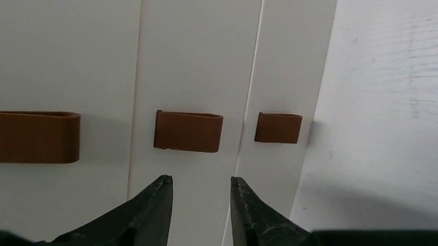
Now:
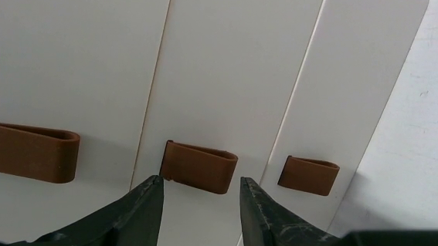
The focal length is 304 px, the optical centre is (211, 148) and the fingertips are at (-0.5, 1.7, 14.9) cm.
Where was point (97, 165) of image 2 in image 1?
[97, 143]
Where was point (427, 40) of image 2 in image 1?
out of view
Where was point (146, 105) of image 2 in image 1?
[134, 78]
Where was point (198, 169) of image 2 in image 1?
[190, 132]
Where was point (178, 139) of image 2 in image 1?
[166, 108]
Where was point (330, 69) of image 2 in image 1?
[280, 30]
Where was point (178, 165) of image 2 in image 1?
[170, 133]
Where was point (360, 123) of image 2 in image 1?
[310, 74]
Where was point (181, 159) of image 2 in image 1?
[173, 126]
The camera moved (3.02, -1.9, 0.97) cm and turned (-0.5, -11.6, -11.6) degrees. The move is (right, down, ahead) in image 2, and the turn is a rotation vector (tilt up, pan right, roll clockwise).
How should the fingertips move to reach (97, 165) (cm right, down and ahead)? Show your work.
Match in image 1: (97, 143)
Lens distortion: small
Corrected for the turn = (97, 143) rotated by (0.5, 11.6, 11.6) degrees = (166, 125)
Disparity in x = 166 − 97 = 69 px
Pixels from centre = 166 − 211 = -45 px
Depth = (focal length × move right − pixels from centre × move ahead) ÷ disparity = (304 × 3.02 − (-45) × 0.97) ÷ 69 = (918.08 − (-43.65)) ÷ 69 = 961.73 ÷ 69 = 13.9 cm
Right of the camera = (x − centre x) × depth ÷ focal length = (97 − 211) × 13.9 ÷ 304 = -5.2 cm
Down from the camera = (y − centre y) × depth ÷ focal length = (165 − 148) × 13.9 ÷ 304 = 0.8 cm
From the fingertips = (right, down, depth) − fingertips = (-5.2, 0.8, 13.9) − (-0.5, 1.7, 14.9) = (-4.7, -0.9, -1.0) cm
If I closed now, would that point be between the fingertips? maybe
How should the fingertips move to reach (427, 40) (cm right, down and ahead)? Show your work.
Match in image 1: out of view, so can't triangulate
Depth ≈ 17.8 cm
Right of the camera ≈ 12.8 cm
Down from the camera ≈ -6.4 cm
From the fingertips = (right, down, depth) − fingertips = (12.8, -6.4, 17.8) − (-0.5, 1.7, 14.9) = (13.3, -8.1, 2.9) cm
If I closed now, would that point be between the fingertips? no
